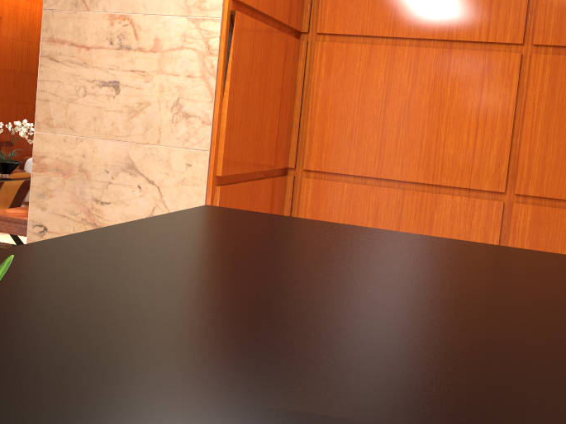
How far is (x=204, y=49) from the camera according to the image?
10.6 ft

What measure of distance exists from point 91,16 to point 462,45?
6.52 feet

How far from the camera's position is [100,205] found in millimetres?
3470

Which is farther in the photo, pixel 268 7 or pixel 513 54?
pixel 513 54

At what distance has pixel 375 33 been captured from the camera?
4.12 meters

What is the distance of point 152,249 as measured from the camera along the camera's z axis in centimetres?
119

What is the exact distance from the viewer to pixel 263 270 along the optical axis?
1.11 metres

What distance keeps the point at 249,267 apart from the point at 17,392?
578mm

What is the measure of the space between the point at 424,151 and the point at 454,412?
3.57 metres

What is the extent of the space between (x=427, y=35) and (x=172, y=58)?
1528 millimetres

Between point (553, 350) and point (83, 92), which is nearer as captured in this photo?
point (553, 350)

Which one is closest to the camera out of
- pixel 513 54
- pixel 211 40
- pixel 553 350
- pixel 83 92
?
pixel 553 350

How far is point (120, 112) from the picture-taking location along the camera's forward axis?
3394mm

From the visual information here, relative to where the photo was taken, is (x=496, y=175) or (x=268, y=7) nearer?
(x=268, y=7)

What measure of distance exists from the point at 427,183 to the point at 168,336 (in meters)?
3.50

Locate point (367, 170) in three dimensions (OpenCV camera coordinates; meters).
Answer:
(0.48, -0.24, 4.21)

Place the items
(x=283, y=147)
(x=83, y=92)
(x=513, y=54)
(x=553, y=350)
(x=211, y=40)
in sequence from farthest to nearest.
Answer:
1. (x=283, y=147)
2. (x=513, y=54)
3. (x=83, y=92)
4. (x=211, y=40)
5. (x=553, y=350)

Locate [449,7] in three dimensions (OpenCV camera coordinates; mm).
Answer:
(909, -1120, 3989)

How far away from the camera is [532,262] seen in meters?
1.44

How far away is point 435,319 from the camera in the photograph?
3.05 feet

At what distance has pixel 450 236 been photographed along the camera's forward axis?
13.5 ft

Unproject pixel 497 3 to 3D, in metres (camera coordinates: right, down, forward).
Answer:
(1.15, -1.12, 3.92)

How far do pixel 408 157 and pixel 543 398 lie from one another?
11.5ft
